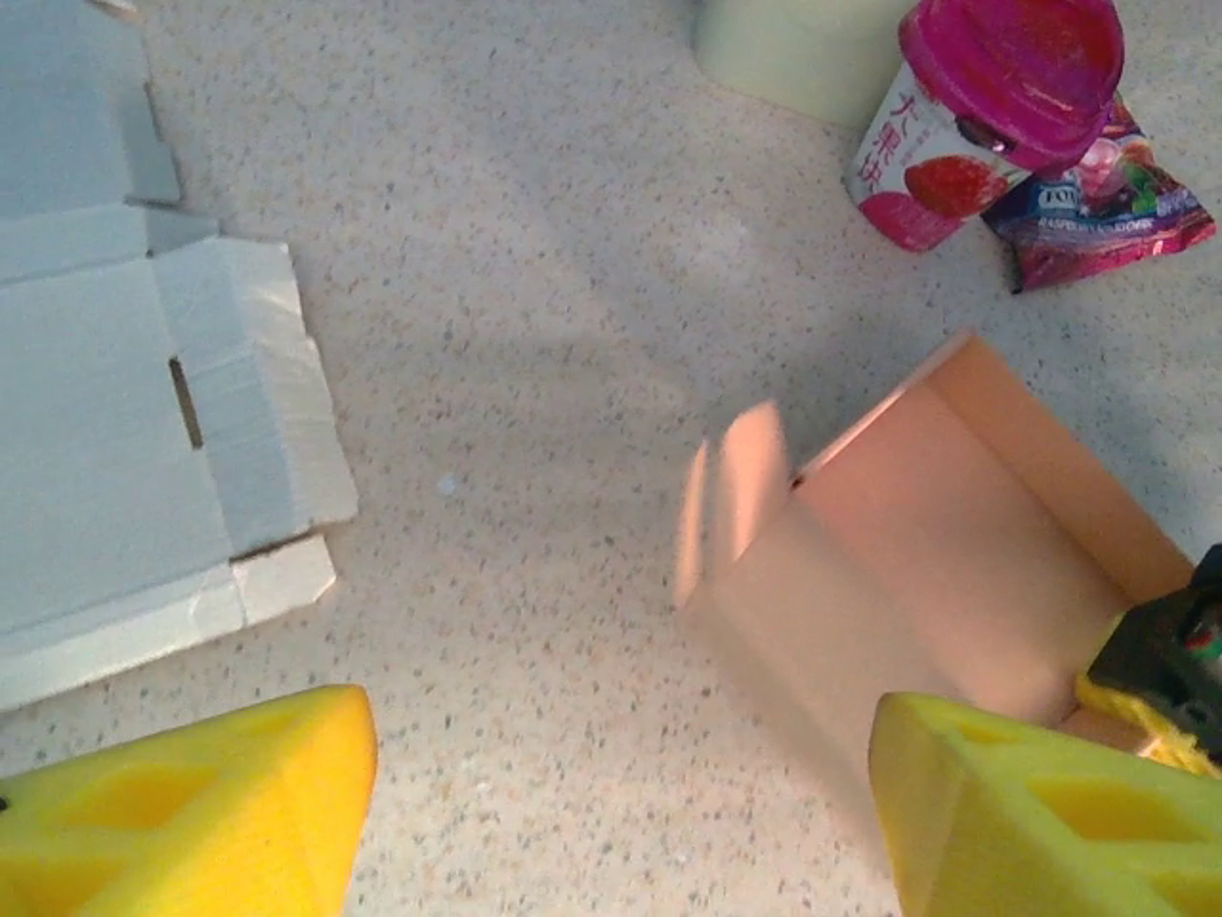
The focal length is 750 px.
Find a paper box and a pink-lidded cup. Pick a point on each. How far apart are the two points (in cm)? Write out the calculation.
Paper box: pixel (957, 553), depth ≈ 34.0 cm
Pink-lidded cup: pixel (1003, 90), depth ≈ 30.5 cm
Offset in the image plane ≈ 19.6 cm
Depth offset = 34.0 - 30.5 = 3.5 cm
Total distance = √(offset in the image plane² + depth offset²) = √(19.6² + 3.5²) = 19.9 cm
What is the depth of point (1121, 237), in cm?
39.7
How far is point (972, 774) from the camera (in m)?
0.068
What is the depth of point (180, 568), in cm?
27.2
